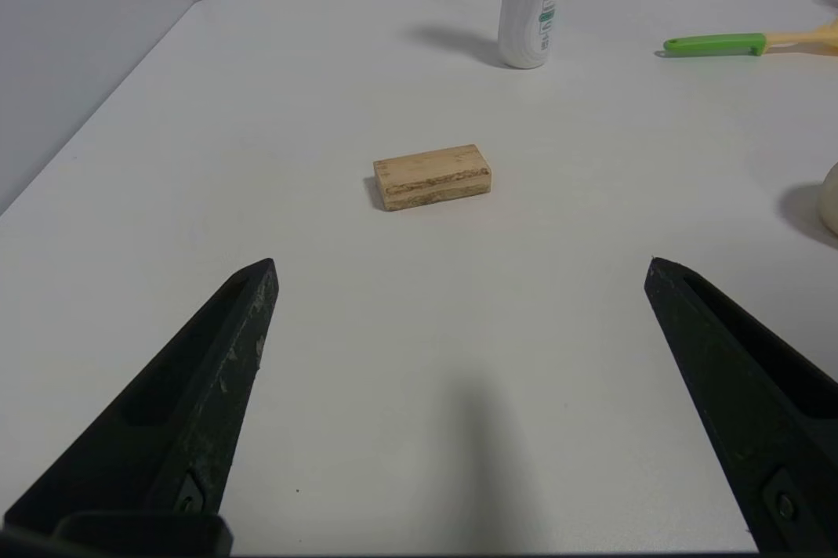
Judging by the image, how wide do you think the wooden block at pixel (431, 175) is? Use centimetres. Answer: 3.6 centimetres.
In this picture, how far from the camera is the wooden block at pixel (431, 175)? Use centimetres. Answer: 32.3 centimetres.
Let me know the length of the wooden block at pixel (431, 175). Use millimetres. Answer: 74 millimetres.
